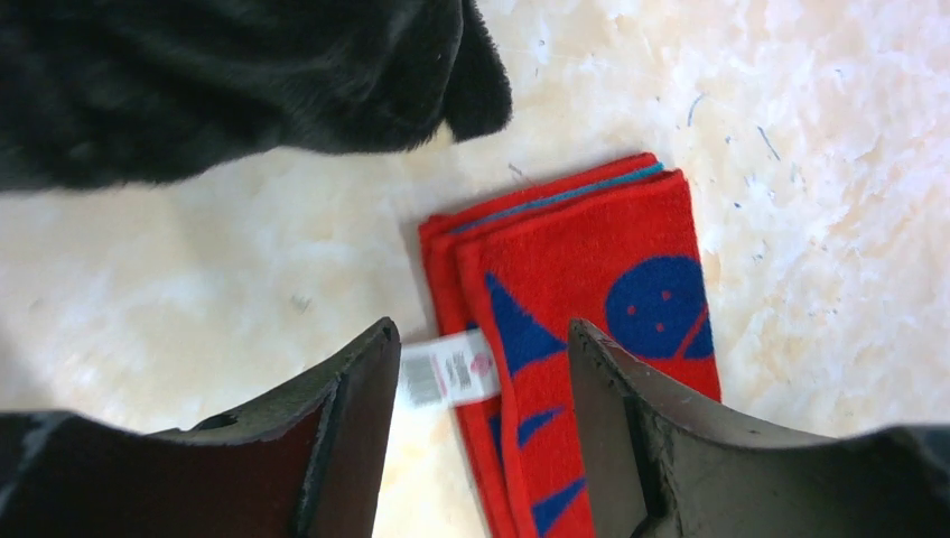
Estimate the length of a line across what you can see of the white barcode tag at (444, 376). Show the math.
Actual span ≈ 3.1 cm
Endpoints: (436, 339), (452, 406)
Span in the image = √((452 − 436)² + (406 − 339)²) = 69 px
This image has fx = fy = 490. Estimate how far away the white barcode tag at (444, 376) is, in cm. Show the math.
Depth = focal length × actual span / span in the image = 490 × 3.1 / 69 = 22.0 cm
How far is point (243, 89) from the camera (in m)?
0.124
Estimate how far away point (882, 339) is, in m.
0.314
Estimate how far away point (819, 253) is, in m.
0.282
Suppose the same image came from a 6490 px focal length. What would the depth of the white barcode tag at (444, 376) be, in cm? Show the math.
Depth = focal length × actual span / span in the image = 6490 × 3.1 / 69 = 291.6 cm
